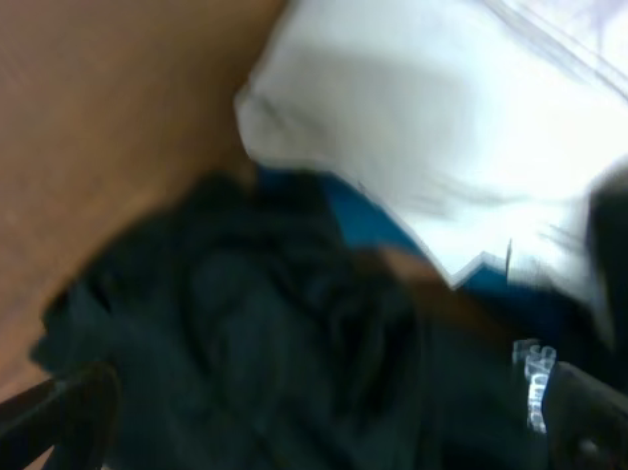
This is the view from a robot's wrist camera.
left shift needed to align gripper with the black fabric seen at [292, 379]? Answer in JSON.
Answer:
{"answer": true}
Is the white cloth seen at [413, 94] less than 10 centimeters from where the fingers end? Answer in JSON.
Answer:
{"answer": false}
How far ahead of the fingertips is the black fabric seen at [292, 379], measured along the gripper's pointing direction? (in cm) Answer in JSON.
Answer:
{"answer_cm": 9.8}
